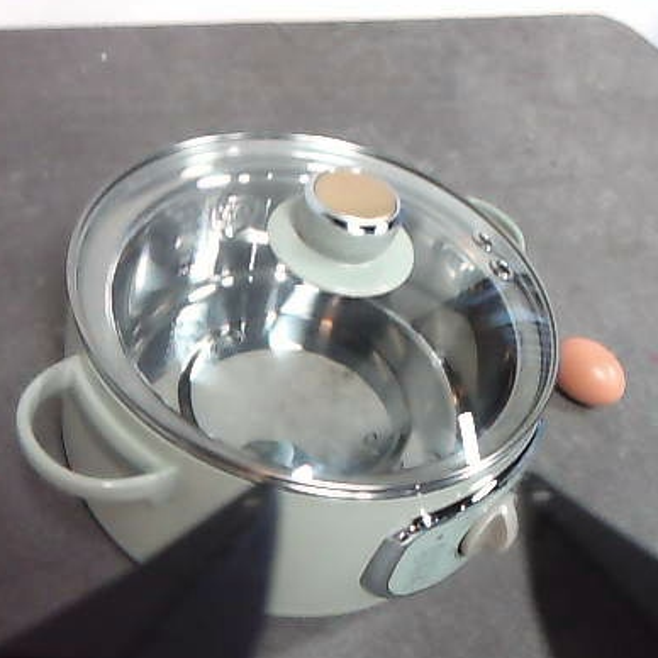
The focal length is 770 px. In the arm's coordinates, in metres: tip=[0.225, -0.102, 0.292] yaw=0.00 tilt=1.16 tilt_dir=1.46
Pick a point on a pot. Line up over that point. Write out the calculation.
Pot: pixel (294, 445)
Where the gripper would land: below the picture
Offset right in the picture ≈ 0.002 m
Offset up in the picture ≈ 0.197 m
Picture right, in the arm's axes = (cos(yaw), sin(yaw)) = (cos(0.00), sin(0.00)) = (1.000, 0.000)
Picture up, in the arm's axes = (-sin(yaw), cos(yaw)) = (0.000, 1.000)
Move = offset right × picture right + offset up × picture up = 0.002 × (1.000, 0.000) + 0.197 × (0.000, 1.000) = (0.002, 0.197) m
New position = tip + move = (0.225, -0.102) + (0.002, 0.197) = (0.227, 0.095) m
Length of the move = √(0.002² + 0.197²) = 0.197 m
Lined up before the move (within 0.02 m)? 0.197 ≥ 0.02, so no
